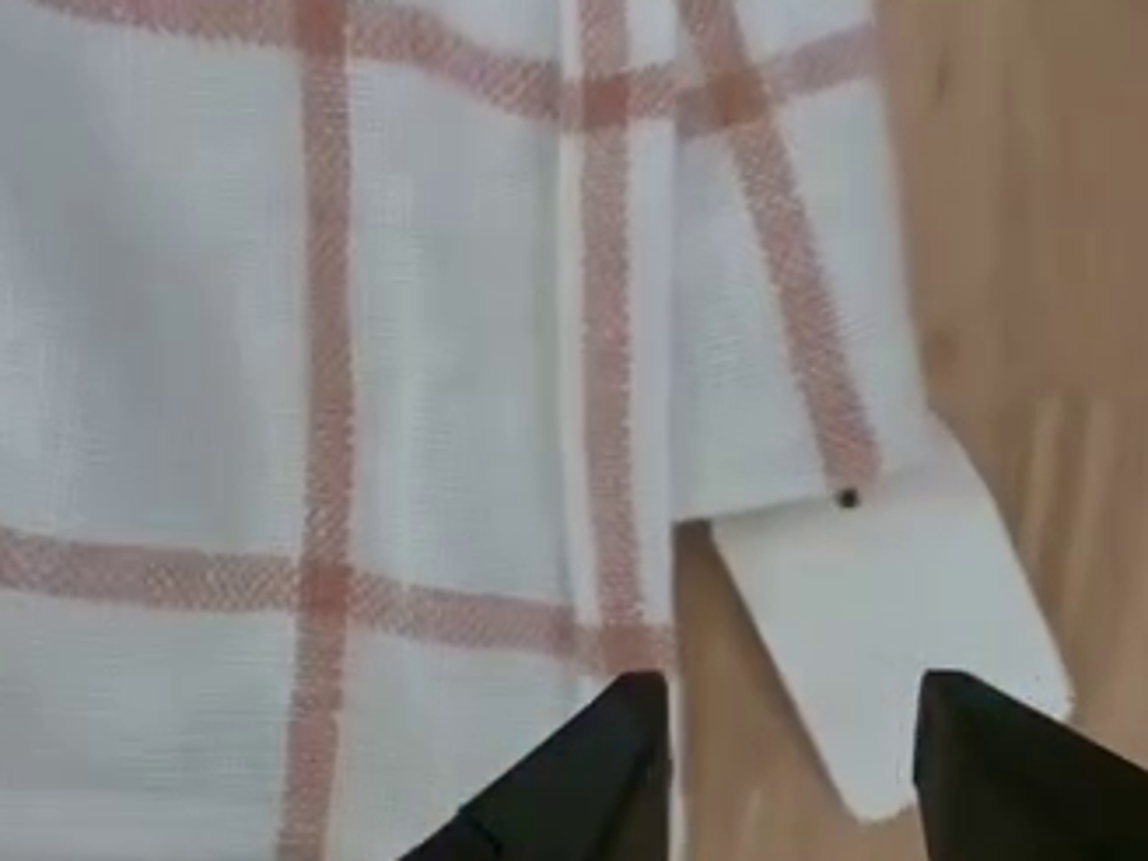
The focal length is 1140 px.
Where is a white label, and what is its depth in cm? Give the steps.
Position in the image: (876, 607)
Endpoints: (783, 680), (1018, 564)
Apparent size = √((1018 − 783)² + (680 − 564)²) = 262 px
True size ≈ 3.8 cm
Distance from the camera = focal length × true size / apparent size = 1140 × 3.8 / 262 = 16.5 cm
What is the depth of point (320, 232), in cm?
14.8
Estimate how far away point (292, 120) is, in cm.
14.7
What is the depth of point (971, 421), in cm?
16.3
